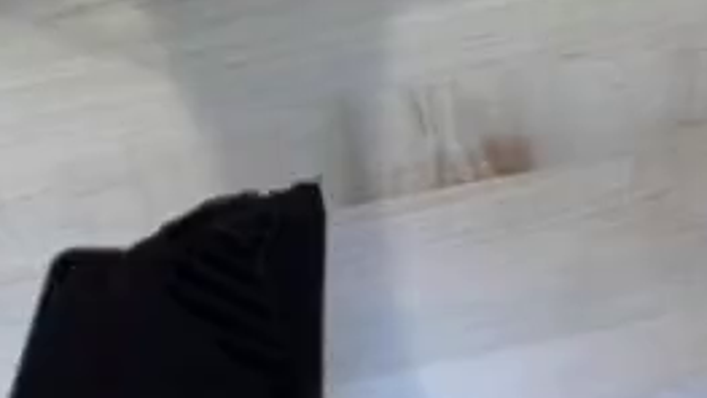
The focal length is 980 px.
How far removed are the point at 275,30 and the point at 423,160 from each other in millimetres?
78

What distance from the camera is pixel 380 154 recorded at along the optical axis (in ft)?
1.159

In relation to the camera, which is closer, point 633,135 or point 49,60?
point 49,60

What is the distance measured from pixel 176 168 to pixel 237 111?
0.098ft

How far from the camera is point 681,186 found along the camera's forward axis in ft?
1.305

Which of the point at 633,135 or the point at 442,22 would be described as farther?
the point at 633,135

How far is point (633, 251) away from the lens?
412 mm

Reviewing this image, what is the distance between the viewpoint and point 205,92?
1.058 feet

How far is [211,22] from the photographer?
30.9 centimetres

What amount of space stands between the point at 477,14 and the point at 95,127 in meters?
0.133

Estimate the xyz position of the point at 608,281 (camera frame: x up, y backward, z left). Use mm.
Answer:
(-34, -418, -107)

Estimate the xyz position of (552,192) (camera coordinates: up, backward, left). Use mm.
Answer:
(3, -384, -77)

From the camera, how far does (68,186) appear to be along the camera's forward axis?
1.084 feet

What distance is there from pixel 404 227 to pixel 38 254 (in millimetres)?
134

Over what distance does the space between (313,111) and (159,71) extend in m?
0.055

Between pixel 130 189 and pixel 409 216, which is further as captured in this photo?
pixel 409 216

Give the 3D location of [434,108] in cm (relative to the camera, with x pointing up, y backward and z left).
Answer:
(3.2, -34.8, -2.9)

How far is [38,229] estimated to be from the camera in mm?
337

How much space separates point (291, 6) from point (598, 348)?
221 millimetres

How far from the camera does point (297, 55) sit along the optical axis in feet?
1.058

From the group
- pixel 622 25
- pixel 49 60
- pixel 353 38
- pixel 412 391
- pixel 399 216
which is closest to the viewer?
pixel 49 60

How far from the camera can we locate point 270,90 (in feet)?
1.077

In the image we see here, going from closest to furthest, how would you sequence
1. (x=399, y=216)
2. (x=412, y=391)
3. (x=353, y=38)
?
(x=353, y=38) < (x=399, y=216) < (x=412, y=391)
